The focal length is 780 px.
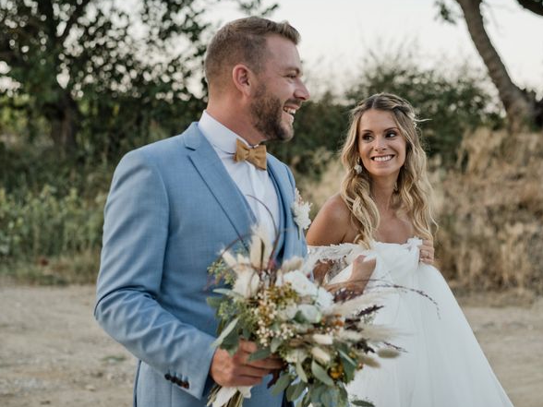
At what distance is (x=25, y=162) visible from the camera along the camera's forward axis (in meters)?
13.2

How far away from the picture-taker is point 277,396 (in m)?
2.35

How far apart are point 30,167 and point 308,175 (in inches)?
183

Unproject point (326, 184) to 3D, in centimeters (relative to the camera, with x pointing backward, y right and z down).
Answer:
(-1052, 74, -26)

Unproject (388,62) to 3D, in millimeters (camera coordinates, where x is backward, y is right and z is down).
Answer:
(-13960, 2100, -2539)

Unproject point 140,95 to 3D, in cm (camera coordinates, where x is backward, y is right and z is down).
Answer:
(-1362, -228, -189)

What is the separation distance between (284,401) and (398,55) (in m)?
12.3

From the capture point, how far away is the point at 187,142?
2.40 m

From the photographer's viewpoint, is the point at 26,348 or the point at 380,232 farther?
the point at 26,348

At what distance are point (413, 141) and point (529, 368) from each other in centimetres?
284

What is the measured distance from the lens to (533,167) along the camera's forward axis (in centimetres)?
1068

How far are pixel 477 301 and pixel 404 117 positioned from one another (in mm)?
4720

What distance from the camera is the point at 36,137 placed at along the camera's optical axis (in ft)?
46.1

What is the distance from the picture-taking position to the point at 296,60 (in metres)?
2.51

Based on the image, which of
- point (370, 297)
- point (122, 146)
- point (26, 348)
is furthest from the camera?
point (122, 146)

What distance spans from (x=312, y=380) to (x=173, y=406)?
1.53 feet

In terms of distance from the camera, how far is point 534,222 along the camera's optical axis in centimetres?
959

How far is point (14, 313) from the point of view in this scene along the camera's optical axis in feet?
25.4

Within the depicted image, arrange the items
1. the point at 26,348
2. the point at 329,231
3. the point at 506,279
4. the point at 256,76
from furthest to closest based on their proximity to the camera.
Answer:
the point at 506,279
the point at 26,348
the point at 329,231
the point at 256,76

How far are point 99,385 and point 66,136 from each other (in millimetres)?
8690

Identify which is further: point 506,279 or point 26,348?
point 506,279

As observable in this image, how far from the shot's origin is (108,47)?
1344 centimetres

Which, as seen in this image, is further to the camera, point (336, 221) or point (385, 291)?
point (336, 221)
